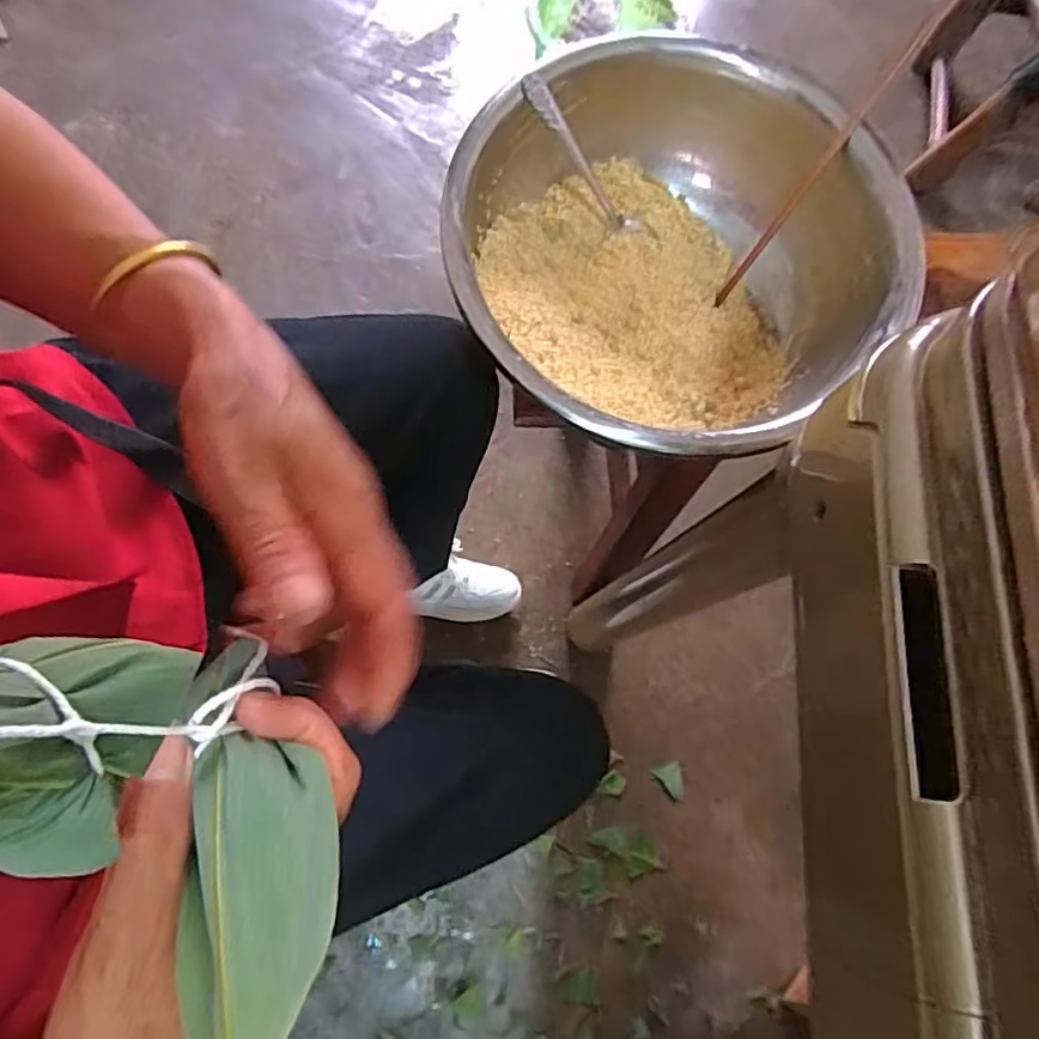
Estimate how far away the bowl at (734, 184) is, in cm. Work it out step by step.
Edge pixels: (440, 245), (922, 245)
Real size ≈ 36.5 cm
Size in the image = 922 − 440 = 482 px
Focal length ≈ 690 px
Distance = focal length × real size ÷ size in the image = 690 × 36.5 ÷ 482 = 52.3 cm
